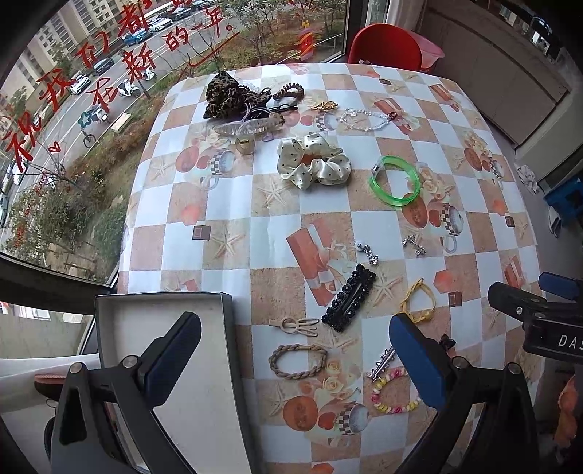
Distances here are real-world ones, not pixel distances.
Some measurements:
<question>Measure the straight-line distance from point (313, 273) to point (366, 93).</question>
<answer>14.3 inches</answer>
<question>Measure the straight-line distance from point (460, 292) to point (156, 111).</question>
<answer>72.7 inches</answer>
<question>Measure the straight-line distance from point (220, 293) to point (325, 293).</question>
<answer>4.7 inches</answer>
